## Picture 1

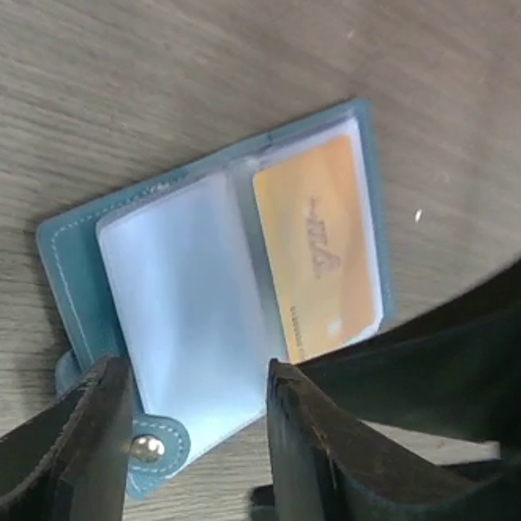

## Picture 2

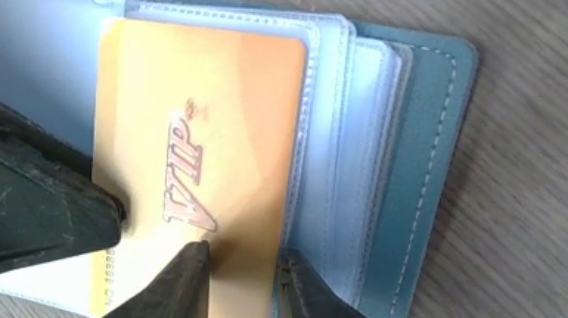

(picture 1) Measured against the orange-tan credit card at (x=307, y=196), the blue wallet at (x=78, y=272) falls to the left in the image.
